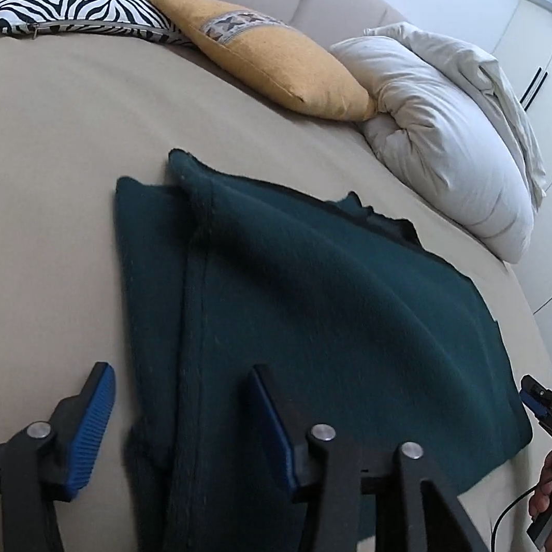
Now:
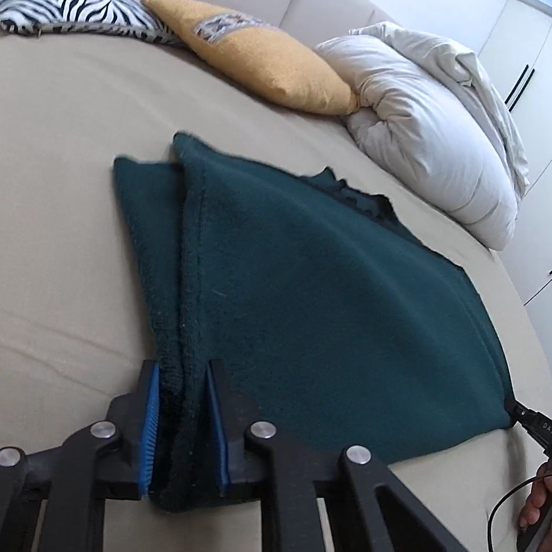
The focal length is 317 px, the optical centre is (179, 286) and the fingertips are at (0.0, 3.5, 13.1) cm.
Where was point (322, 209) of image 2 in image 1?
[348, 243]
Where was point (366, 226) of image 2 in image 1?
[391, 258]
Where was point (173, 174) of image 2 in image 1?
[177, 198]
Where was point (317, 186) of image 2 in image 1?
[340, 212]
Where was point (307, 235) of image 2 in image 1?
[334, 275]
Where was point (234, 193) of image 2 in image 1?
[250, 224]
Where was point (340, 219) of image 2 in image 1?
[366, 255]
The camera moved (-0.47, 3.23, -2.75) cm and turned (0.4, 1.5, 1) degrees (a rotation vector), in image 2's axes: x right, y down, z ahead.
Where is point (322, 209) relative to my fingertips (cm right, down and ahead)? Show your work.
In image 1: (348, 243)
Lens distortion: too large to triangulate
Depth by eye ~ 23.8 cm
Right of the camera ~ 11.9 cm
Down from the camera ~ -6.3 cm
Offset = (right, down, depth) - fingertips = (11.9, -6.3, 23.8) - (0.0, 3.5, 13.1) = (11.9, -9.8, 10.7) cm
Would closing now pinch that exact spot? no
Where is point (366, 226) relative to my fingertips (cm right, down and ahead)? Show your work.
In image 1: (391, 258)
Lens distortion: too large to triangulate
Depth by eye ~ 26.4 cm
Right of the camera ~ 18.1 cm
Down from the camera ~ -5.8 cm
Offset = (right, down, depth) - fingertips = (18.1, -5.8, 26.4) - (0.0, 3.5, 13.1) = (18.1, -9.3, 13.3) cm
Would closing now pinch that exact spot? no
